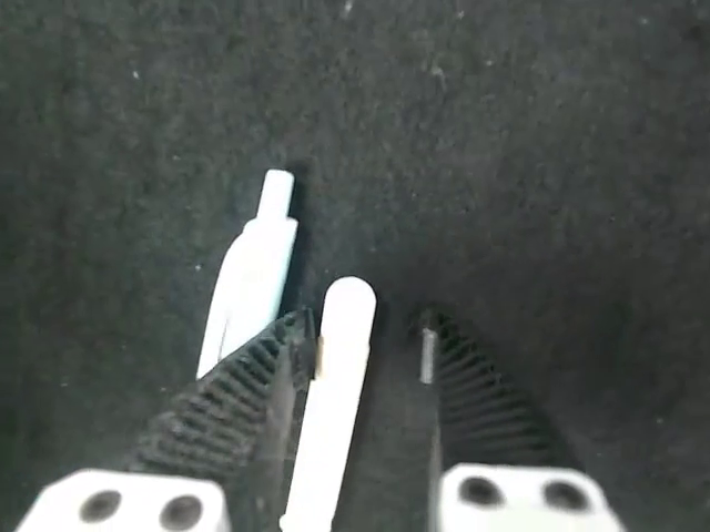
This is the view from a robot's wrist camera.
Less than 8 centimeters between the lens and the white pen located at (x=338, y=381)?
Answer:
No.
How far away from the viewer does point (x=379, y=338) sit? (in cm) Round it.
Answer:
13 centimeters.
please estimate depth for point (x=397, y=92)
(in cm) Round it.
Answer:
11 centimeters.
